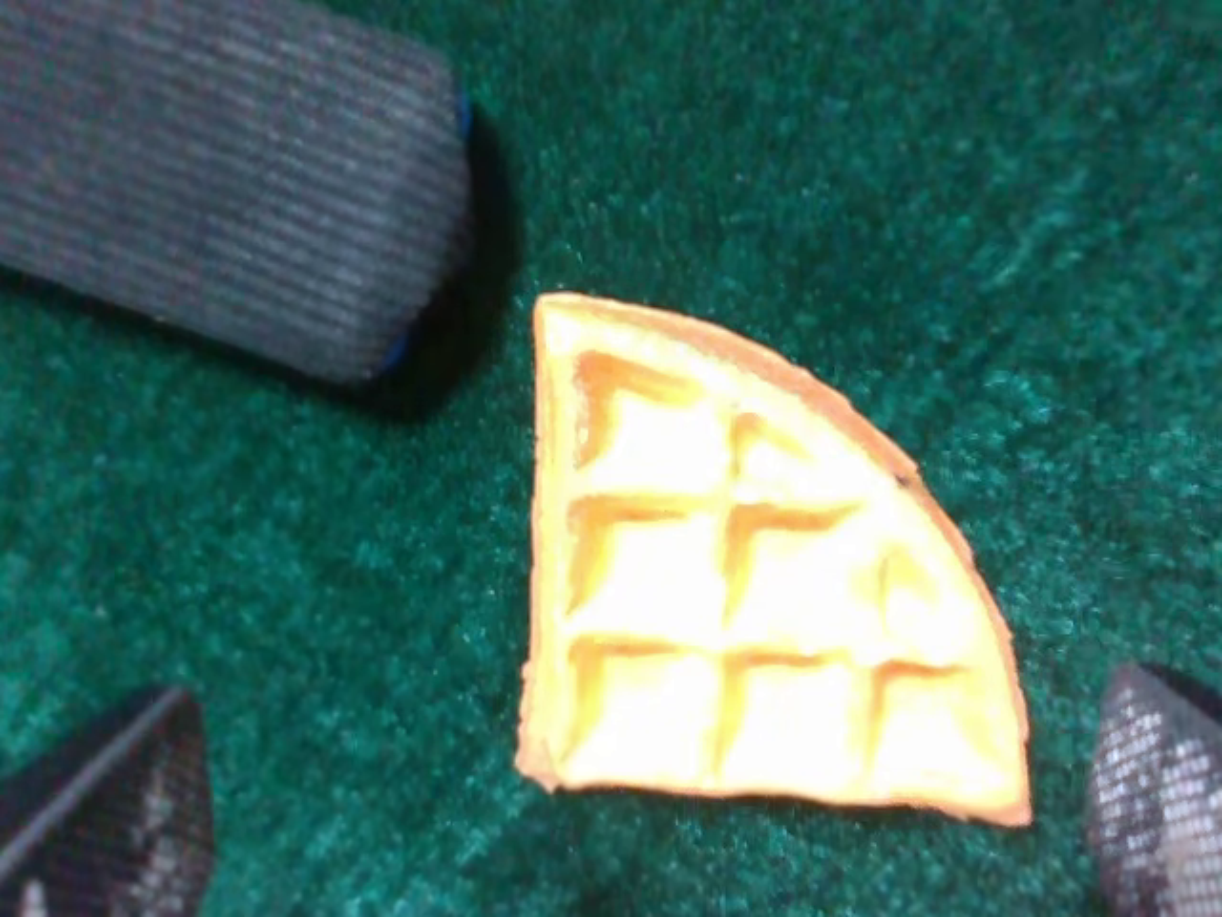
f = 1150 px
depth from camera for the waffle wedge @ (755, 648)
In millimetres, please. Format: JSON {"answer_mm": 180}
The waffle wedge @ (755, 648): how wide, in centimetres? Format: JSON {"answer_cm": 7.2}
